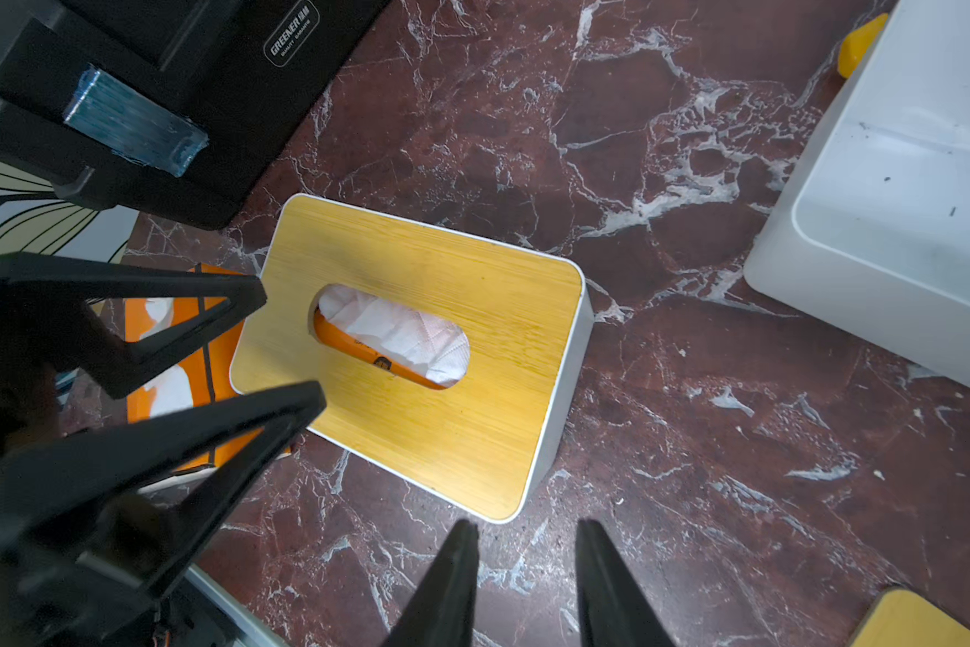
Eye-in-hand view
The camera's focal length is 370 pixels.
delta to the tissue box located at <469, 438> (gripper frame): 2.8 cm left, then 4.7 cm down, then 8.6 cm forward
